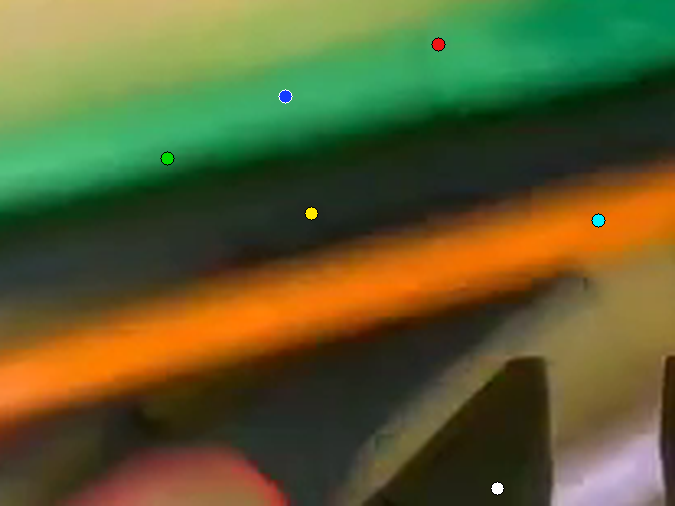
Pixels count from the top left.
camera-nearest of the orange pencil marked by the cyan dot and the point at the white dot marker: the point at the white dot marker
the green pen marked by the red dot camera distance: 12.0 centimeters
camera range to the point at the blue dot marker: 12.7 centimeters
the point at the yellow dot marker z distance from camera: 12.7 centimeters
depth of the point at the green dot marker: 13.1 centimeters
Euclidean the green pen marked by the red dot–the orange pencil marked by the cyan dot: 2.7 centimeters
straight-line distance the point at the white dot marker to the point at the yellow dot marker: 5.9 centimeters
